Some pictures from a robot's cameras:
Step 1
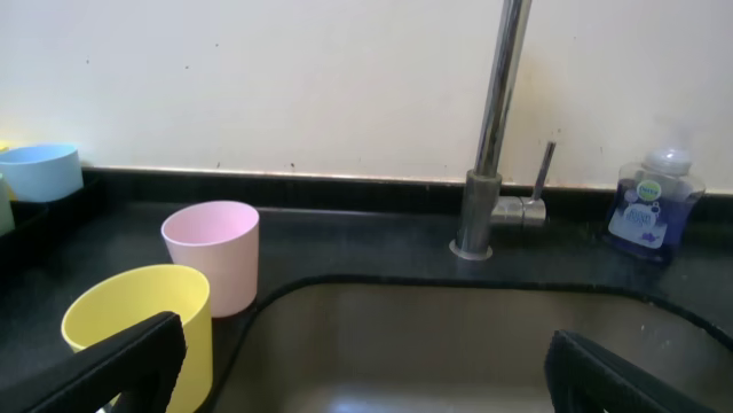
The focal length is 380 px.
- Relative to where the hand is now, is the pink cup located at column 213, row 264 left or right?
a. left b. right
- a.
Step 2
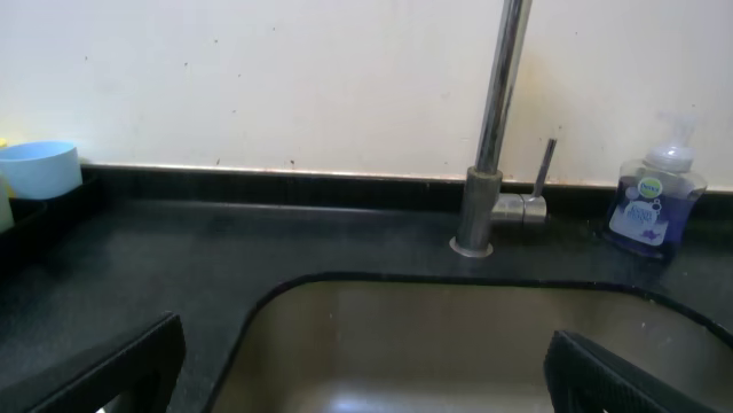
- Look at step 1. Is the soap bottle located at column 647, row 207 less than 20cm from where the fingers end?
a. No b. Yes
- a.
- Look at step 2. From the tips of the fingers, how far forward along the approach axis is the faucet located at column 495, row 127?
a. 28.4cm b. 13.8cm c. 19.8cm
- a.
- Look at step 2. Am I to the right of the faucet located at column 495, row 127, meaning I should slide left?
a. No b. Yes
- a.
